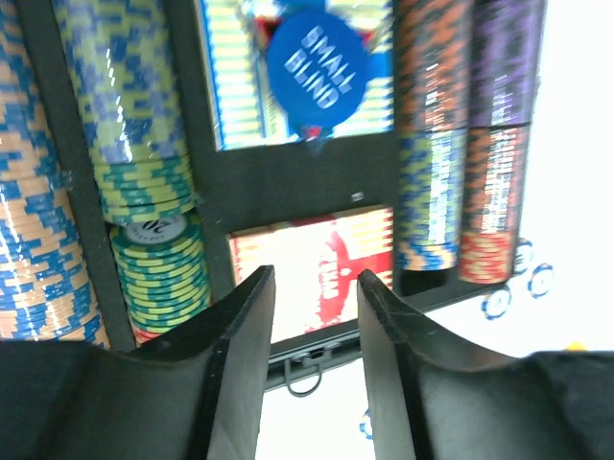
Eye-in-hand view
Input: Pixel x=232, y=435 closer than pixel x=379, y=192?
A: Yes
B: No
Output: A
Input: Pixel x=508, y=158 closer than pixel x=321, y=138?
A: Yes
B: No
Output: B
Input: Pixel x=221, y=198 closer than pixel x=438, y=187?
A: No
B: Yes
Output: B
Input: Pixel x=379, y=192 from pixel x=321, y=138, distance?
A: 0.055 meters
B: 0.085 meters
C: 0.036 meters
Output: A
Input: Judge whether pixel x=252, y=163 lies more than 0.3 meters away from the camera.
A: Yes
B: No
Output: B
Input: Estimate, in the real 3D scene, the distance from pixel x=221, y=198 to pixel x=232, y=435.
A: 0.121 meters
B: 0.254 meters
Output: A
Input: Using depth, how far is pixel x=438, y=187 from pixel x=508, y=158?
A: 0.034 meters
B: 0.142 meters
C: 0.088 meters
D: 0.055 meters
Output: D
